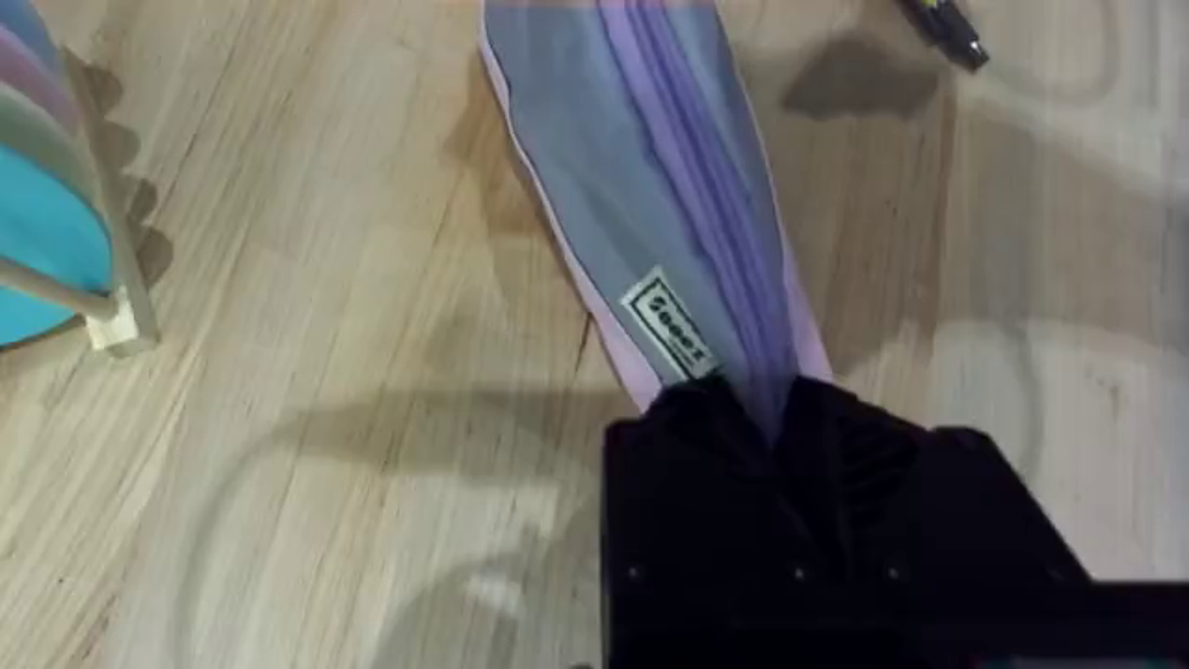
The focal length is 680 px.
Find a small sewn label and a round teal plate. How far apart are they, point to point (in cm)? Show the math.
Small sewn label: at (651, 300), depth ≈ 19.1 cm
Round teal plate: at (51, 225), depth ≈ 20.1 cm
Gap across the image ≈ 17.9 cm
Depth gap = 20.1 − 19.1 = 1.0 cm
Distance = √(gap across the image² + depth gap²) = √(17.9² + 1.0²) = 17.9 cm
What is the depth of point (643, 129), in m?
0.18
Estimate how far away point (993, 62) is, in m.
0.30
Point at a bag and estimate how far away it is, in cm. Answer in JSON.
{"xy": [621, 95], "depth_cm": 18.7}
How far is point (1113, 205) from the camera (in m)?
0.29
